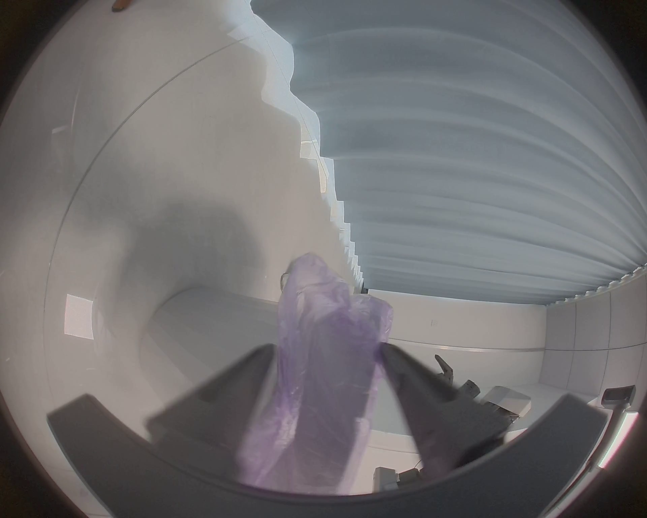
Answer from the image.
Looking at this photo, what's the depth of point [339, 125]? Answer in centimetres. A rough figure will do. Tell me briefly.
Close to 40 cm.
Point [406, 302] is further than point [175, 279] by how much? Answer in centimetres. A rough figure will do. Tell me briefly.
Close to 177 cm.
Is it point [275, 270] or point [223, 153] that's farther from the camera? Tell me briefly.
Point [275, 270] is the farther one.
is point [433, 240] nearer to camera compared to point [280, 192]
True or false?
False.
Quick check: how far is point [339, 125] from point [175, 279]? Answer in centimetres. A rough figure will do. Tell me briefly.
Close to 50 cm.
